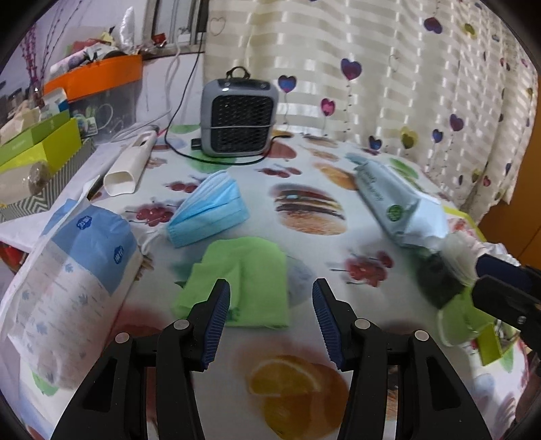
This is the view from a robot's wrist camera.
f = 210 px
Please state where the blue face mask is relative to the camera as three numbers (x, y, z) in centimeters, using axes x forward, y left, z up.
[19.0, 6.0, 1.9]
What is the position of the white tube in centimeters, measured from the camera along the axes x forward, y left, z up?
[21.7, 18.0, 8.3]
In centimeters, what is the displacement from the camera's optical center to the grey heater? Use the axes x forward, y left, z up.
[27.6, 4.6, 16.5]
